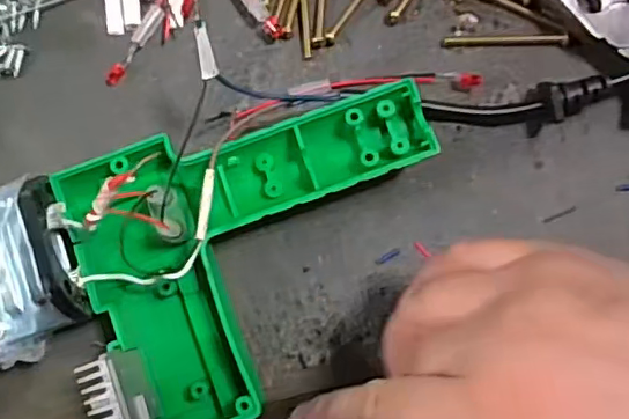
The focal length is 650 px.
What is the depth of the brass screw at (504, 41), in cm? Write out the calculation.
Edges: (439, 42), (569, 39)
Physical span: about 5.7 cm
Span in pixels = sqrt((569 - 439)^2 + (42 - 39)^2) = 130 px
Distance from the camera = focal length * physical span / span in pixels = 650 * 5.7 / 130 = 28.5 cm
